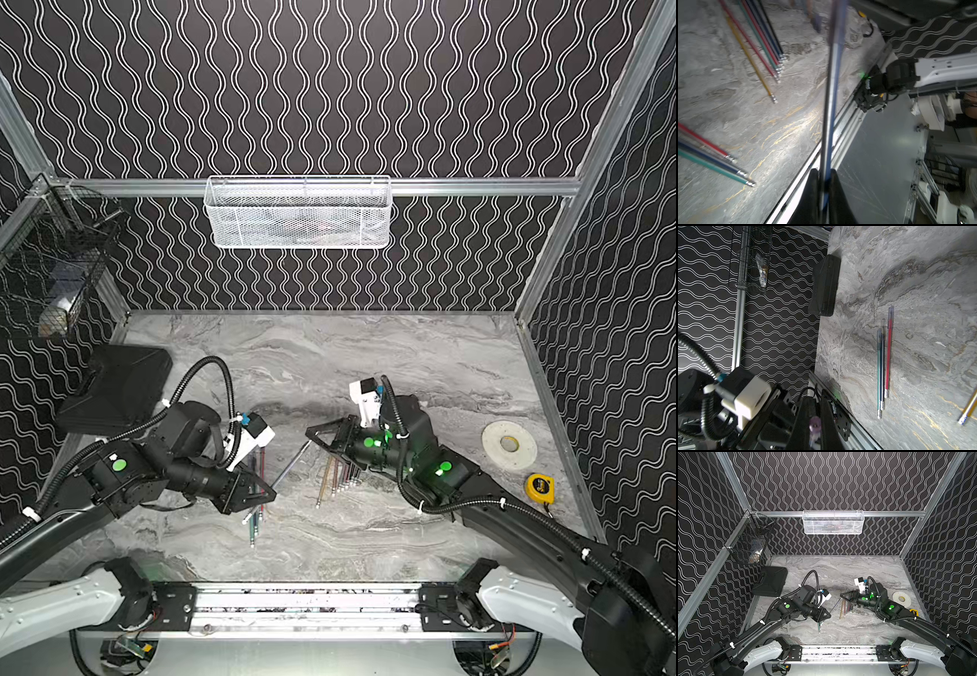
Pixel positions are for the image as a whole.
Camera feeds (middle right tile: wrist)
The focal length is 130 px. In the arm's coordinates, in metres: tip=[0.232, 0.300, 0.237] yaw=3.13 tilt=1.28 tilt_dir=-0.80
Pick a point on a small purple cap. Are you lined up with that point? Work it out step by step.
Small purple cap: at (815, 420)
Spot straight below the gripper: (963, 393)
Gap right in the picture: about 0.016 m (measured in the arm's xy plane; from this camera angle, the point appears left of the landing spot)
Gap up in the picture: about -0.003 m
Picture right, in the arm's axes = (cos(yaw), sin(yaw)) = (cos(3.13), sin(3.13)) = (-1.000, 0.012)
Picture up, in the arm's axes = (-sin(yaw), cos(yaw)) = (-0.012, -1.000)
Move = gap right * picture right + gap up * picture up = 0.016 * (-1.000, 0.012) + (-0.003) * (-0.012, -1.000) = (-0.016, 0.003) m
New position = tip + move = (0.232, 0.300) + (-0.016, 0.003) = (0.216, 0.303) m
Length of the move = sqrt((-0.016)^2 + 0.003^2) = 0.016 m
Lined up (within 0.02 m)? 0.016 < 0.02, so yes
